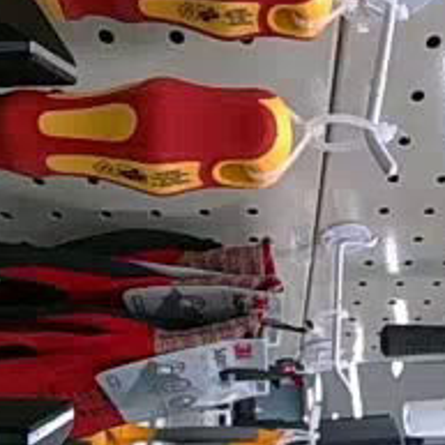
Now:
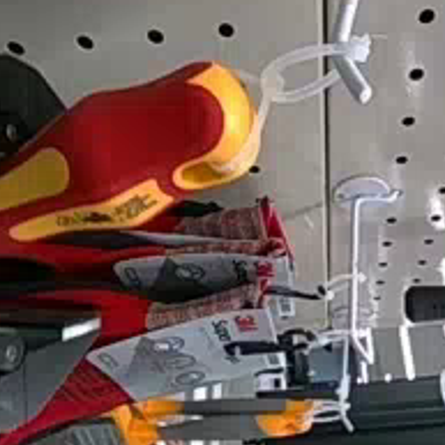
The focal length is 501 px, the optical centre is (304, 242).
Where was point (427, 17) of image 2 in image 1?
[418, 96]
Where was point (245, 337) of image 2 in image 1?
[239, 364]
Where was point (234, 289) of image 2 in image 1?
[232, 319]
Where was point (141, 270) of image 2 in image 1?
[147, 299]
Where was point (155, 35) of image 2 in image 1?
hidden
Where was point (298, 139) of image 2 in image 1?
[296, 187]
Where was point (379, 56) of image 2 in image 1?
hidden
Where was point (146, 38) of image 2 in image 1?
hidden
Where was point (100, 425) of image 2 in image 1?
out of view
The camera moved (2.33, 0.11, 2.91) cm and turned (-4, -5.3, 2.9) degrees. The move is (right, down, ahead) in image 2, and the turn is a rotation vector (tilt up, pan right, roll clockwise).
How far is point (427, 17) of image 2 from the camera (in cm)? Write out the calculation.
Same point in image 1: (418, 96)
Lens distortion: small
Corrected for the turn = (418, 96) rotated by (4, 5.3, -2.9) degrees = (462, 46)
Parallax in x = 462 - 427 = 35 px
Pixels from centre = 462 - 304 = 158 px
Depth = (focal length * move right - pixels from centre * move ahead) / parallax = (501 * 2.33 - 158 * 2.91) / 35 = (1167.33 - 459.78) / 35 = 707.55 / 35 = 20.2 cm
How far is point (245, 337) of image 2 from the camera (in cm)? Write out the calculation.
Same point in image 1: (239, 364)
Lens distortion: small
Corrected for the turn = (239, 364) rotated by (4, 5.3, -2.9) degrees = (292, 329)
Parallax in x = 292 - 245 = 47 px
Pixels from centre = 292 - 304 = -12 px
Depth = (focal length * move right - pixels from centre * move ahead) / parallax = (501 * 2.33 - (-12) * 2.91) / 47 = (1167.33 - (-34.92)) / 47 = 1202.25 / 47 = 25.6 cm
